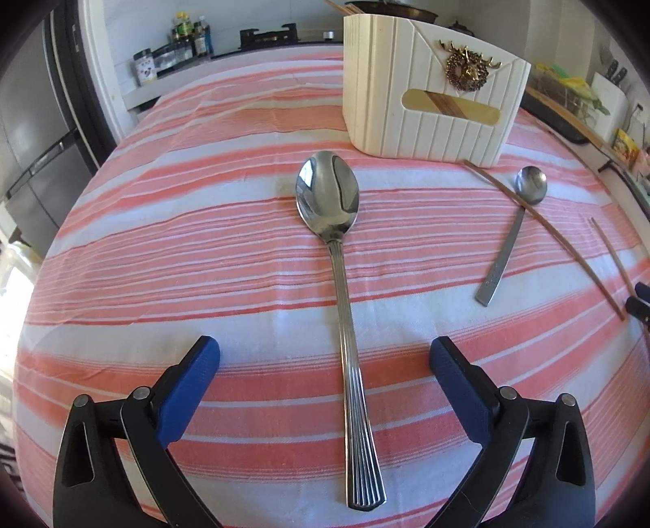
Question: Say whether the surface at 426,437 is located less than 4 cm from the camera that shot this. Return a boolean.
Answer: False

Question: closest to cam between the surface at 336,477 and the surface at 151,128?
Answer: The surface at 336,477.

Question: Which object, the surface at 455,196 or the surface at 322,338, has more distance to the camera?
Answer: The surface at 455,196.

